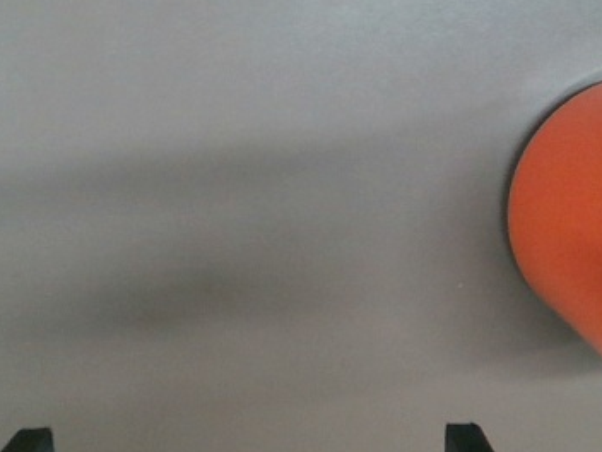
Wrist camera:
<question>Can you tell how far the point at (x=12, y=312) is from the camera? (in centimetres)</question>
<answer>Around 50.1cm.</answer>
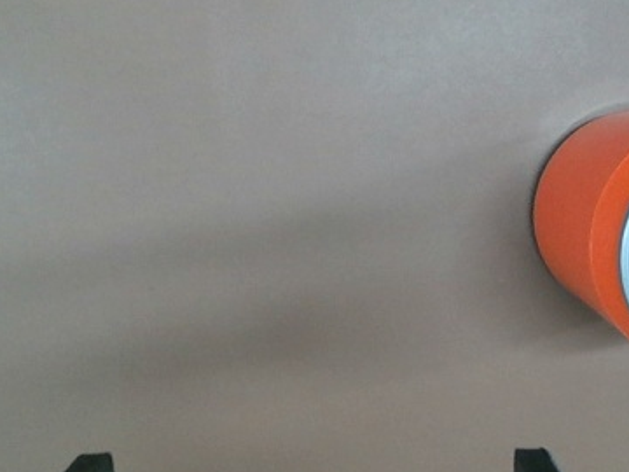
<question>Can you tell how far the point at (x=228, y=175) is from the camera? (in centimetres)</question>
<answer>Around 63.0cm.</answer>
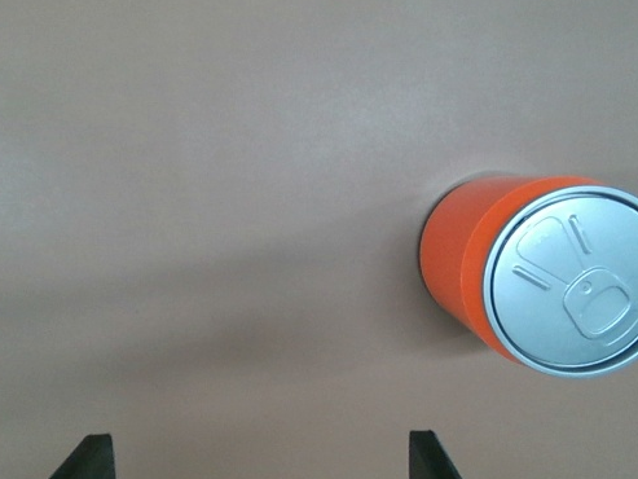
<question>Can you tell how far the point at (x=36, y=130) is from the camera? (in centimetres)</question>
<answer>Around 59.8cm.</answer>
